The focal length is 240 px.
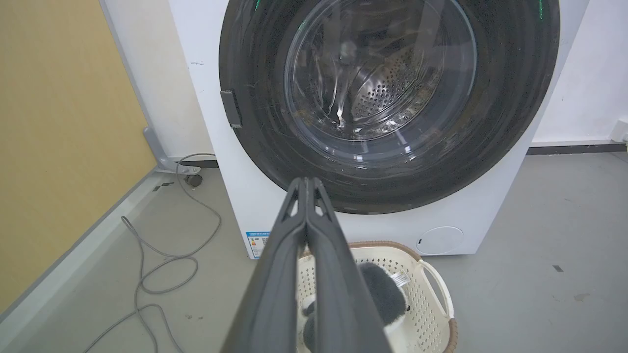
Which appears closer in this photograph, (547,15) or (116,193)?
(547,15)

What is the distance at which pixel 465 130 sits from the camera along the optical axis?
1.318 ft

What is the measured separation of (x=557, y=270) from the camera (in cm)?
59.5

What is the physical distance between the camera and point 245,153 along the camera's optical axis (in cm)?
47.1

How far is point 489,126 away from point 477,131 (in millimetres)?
18

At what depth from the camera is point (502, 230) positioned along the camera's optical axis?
0.722 m

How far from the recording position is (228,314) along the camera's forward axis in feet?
1.917

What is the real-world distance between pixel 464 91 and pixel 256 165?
0.384 metres

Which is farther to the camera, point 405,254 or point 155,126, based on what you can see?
point 155,126

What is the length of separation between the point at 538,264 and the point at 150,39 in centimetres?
143.7

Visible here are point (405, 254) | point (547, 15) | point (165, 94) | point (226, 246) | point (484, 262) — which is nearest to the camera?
point (547, 15)

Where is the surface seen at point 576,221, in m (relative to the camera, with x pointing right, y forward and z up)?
(0.851, 0.715, -0.160)

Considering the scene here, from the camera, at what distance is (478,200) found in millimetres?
522

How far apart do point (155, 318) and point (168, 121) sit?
2.551 feet

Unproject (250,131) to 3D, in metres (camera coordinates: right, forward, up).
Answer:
(-0.105, 0.417, 0.069)

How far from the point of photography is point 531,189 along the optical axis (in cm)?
85.6

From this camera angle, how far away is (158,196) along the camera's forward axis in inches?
40.33
